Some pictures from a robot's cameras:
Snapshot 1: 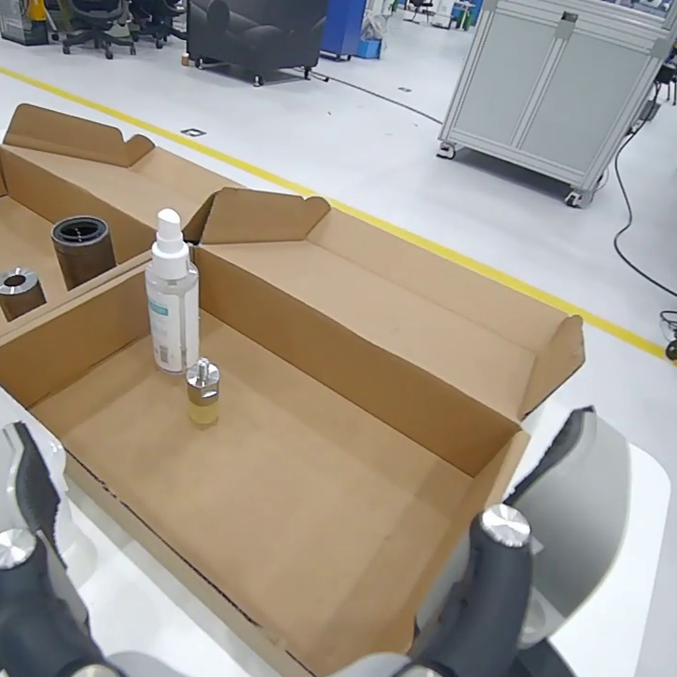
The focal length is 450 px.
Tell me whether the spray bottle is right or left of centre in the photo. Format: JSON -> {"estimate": "left"}
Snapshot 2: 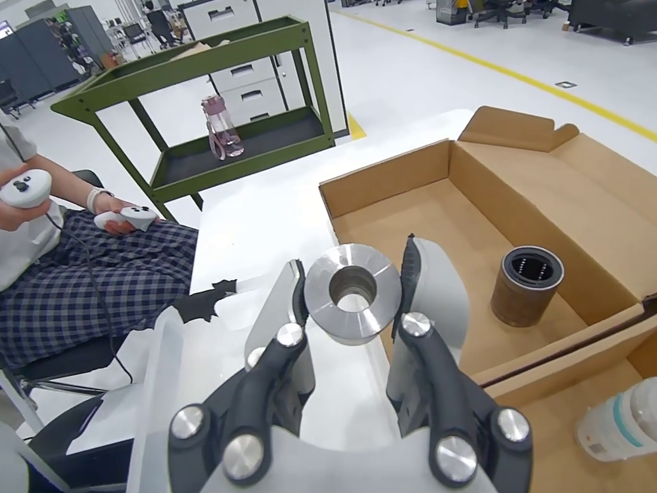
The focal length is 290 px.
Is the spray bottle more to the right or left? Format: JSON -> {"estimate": "right"}
